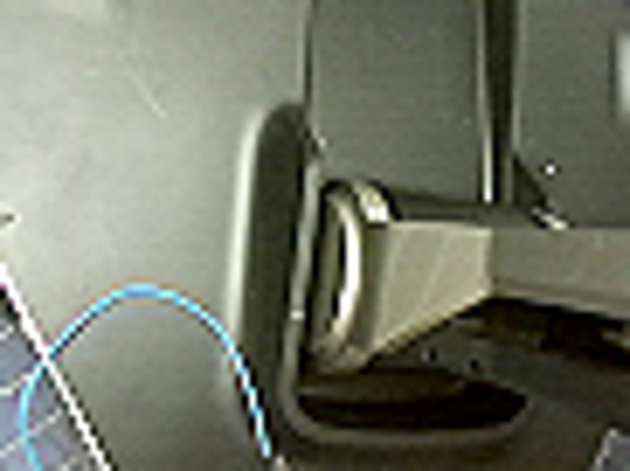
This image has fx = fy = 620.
* **the surface at (93, 370) depth from viewpoint (mm):** 377
* **Euclidean distance the surface at (93, 370) to the surface at (488, 398) (mm):** 307
* **the surface at (488, 121) to the surface at (328, 439) depth separation (mm):** 142
* **the surface at (432, 204) depth value (mm):** 388
